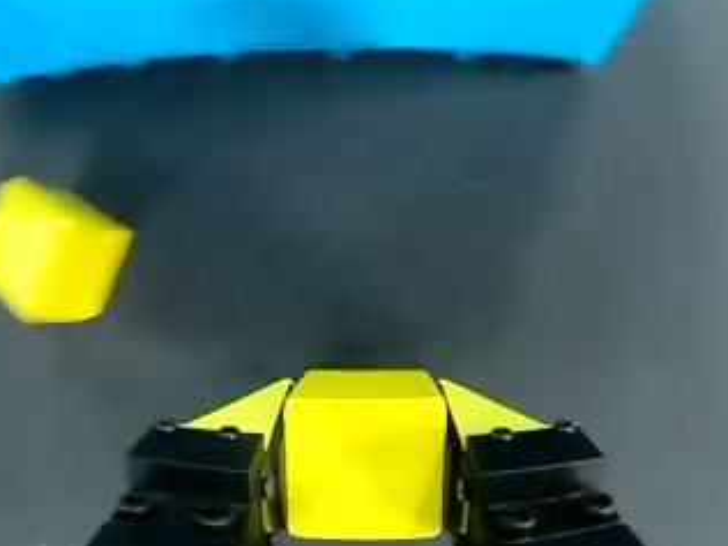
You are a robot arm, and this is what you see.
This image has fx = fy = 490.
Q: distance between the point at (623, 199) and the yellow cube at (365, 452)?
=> 9.6 centimeters
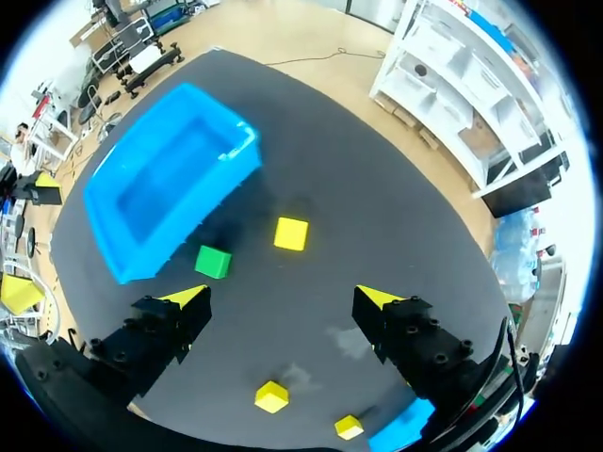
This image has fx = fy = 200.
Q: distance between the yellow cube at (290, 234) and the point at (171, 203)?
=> 17.2 centimeters
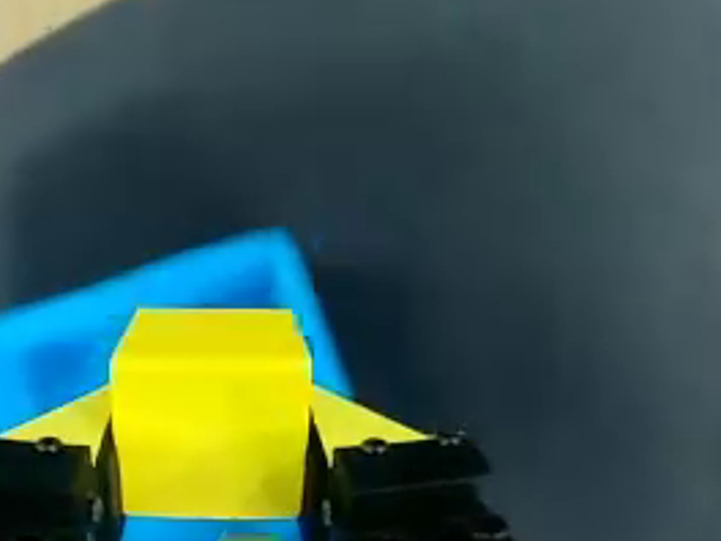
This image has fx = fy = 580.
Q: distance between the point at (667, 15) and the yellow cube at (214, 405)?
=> 31.6 centimeters
